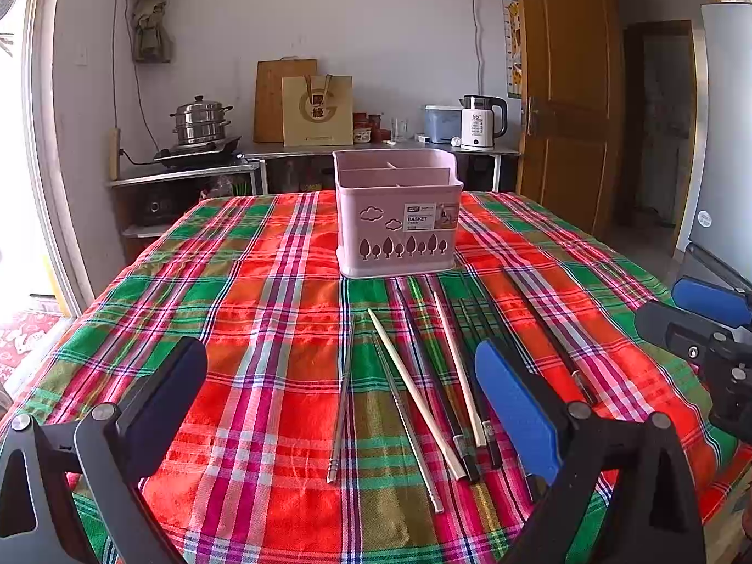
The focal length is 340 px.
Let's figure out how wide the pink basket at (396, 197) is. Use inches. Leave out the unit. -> 5.7
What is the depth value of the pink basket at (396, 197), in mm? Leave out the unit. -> 372
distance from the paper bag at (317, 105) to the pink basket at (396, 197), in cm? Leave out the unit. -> 117.7
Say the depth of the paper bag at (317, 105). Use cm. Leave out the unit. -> 139.7
